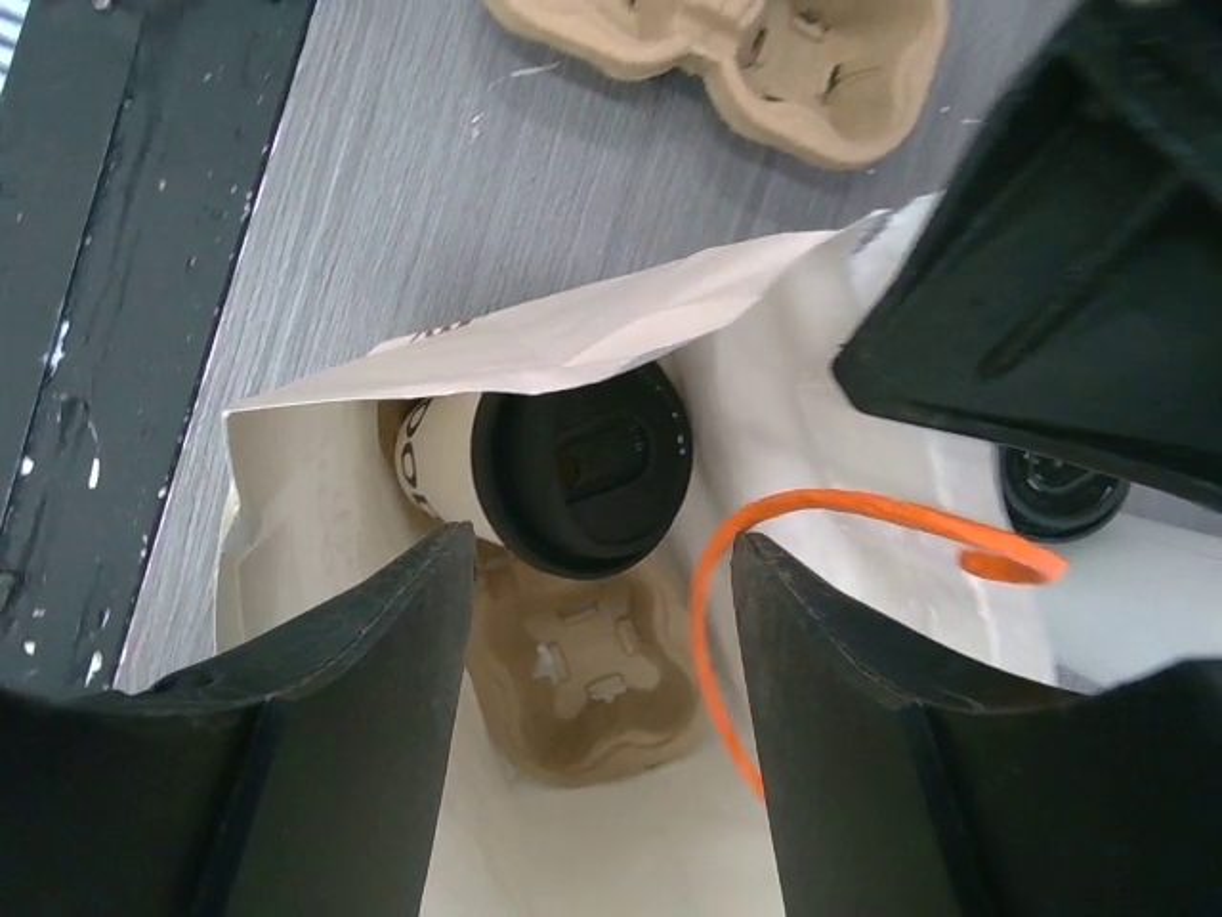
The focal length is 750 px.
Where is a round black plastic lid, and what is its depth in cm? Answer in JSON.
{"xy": [583, 469], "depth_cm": 24.3}
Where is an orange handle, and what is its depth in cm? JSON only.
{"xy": [1012, 553], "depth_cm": 12.9}
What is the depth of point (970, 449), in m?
0.146
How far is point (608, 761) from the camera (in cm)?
34.4
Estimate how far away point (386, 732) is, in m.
0.093
